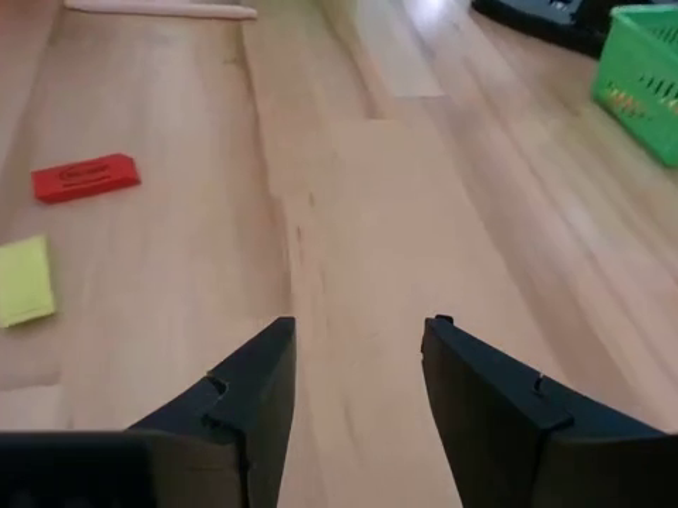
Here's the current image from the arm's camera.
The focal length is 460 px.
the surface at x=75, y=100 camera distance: 10.9 inches
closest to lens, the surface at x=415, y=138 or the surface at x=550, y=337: The surface at x=550, y=337
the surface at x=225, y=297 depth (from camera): 8.0 inches
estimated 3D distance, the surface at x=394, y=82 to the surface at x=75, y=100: 8.4 inches
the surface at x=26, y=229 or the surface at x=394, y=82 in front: The surface at x=26, y=229
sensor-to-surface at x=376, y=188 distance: 10.2 inches
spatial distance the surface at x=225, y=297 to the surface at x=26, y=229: 4.1 inches
